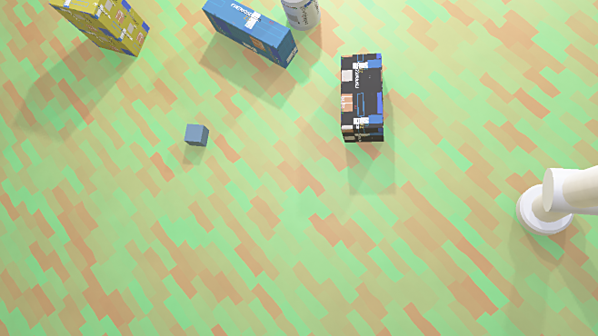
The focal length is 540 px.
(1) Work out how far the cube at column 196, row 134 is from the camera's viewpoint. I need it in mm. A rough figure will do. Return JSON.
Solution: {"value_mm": 939}
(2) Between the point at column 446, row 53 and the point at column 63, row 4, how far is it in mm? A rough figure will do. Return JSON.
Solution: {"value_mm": 659}
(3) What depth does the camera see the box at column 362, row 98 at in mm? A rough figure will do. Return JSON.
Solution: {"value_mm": 857}
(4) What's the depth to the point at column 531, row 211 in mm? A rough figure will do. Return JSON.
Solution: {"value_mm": 817}
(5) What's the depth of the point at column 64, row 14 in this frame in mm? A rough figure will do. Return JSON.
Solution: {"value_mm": 919}
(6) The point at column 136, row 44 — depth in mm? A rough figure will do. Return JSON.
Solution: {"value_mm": 1018}
